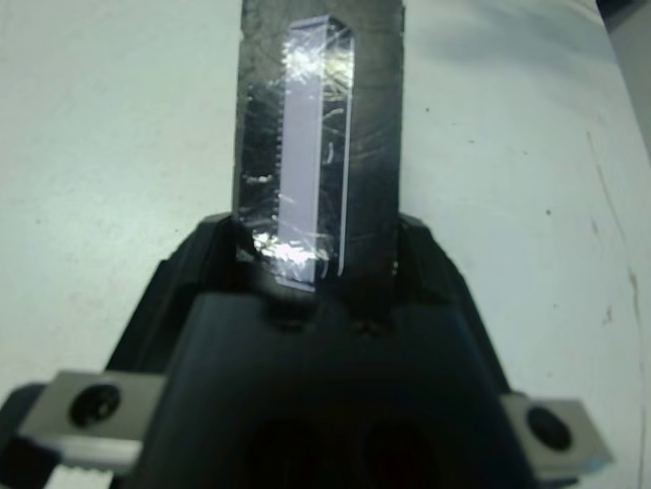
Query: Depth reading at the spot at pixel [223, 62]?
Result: 155 millimeters
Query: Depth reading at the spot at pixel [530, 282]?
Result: 150 millimeters
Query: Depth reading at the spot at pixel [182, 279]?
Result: 76 millimeters
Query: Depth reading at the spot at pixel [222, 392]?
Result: 44 millimeters
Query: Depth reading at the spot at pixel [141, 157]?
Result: 129 millimeters
